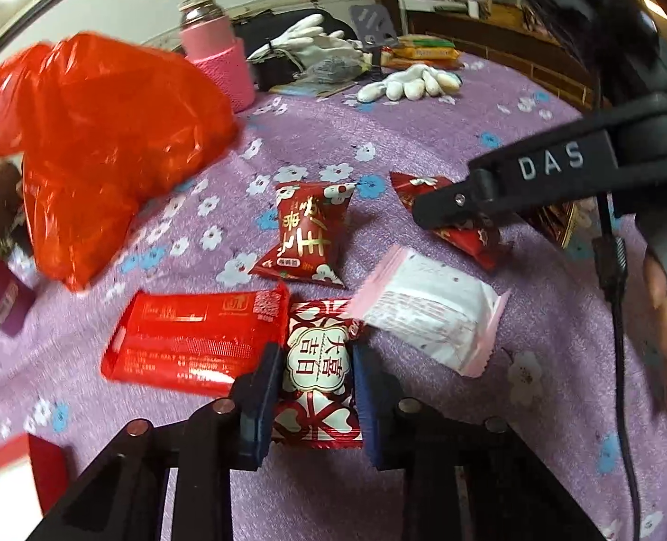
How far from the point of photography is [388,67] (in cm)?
37.9

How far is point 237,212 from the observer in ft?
0.657

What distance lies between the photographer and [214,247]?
0.183 meters

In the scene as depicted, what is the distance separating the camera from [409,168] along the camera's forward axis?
0.672 ft

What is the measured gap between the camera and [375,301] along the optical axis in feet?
0.424

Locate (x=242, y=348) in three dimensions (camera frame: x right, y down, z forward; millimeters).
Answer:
(-40, 34, 120)

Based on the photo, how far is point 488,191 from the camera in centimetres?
7.7

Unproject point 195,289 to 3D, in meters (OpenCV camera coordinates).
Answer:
(-0.083, 0.012, 0.162)

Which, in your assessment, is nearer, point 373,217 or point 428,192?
point 428,192

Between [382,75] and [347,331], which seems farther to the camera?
[382,75]

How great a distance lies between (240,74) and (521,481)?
44.0cm

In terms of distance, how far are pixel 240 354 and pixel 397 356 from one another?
70mm

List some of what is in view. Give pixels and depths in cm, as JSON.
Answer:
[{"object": "purple flowered tablecloth", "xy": [425, 121], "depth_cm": 25.3}, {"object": "flat red packet", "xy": [193, 339], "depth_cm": 12.4}, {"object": "red-and-white heart-patterned candy packet", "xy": [316, 368], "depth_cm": 11.0}, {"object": "pink-and-white packet", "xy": [425, 325], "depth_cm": 11.9}]

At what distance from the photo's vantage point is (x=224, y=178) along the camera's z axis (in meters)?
0.230

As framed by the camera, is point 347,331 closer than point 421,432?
No

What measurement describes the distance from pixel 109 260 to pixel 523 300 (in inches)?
11.78

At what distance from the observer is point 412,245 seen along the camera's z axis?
0.164m

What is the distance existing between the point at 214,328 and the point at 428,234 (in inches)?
5.09
